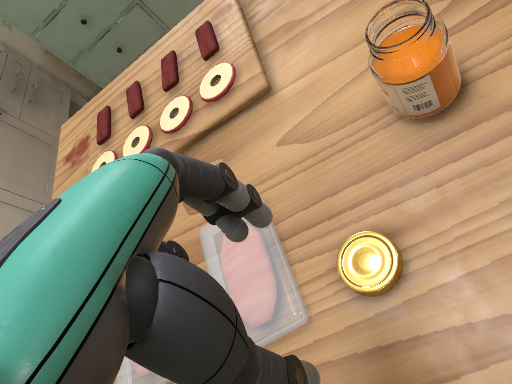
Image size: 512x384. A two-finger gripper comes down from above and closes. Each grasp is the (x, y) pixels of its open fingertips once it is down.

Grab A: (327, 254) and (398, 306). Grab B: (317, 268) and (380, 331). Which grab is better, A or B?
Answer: A

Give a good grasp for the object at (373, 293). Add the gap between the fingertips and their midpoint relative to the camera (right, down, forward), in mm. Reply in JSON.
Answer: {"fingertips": [[345, 298], [396, 230]], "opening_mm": 81, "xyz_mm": [109, 69, 360]}

